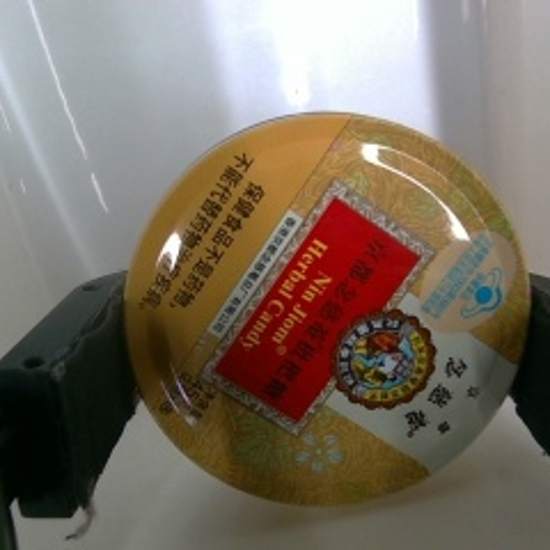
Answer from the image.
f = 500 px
(1) Depth reading at the round gold candy tin at column 328, row 287? Use centimetres.
Solution: 8.0
(2) Edge to edge, how wide is the round gold candy tin at column 328, row 287? Use centimetres.
Solution: 6.7
